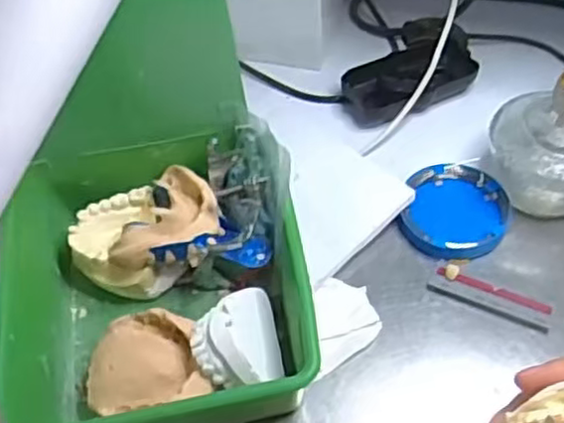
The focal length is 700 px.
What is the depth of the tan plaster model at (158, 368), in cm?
40.7
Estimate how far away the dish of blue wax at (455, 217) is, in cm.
49.5
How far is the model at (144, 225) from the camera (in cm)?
44.1
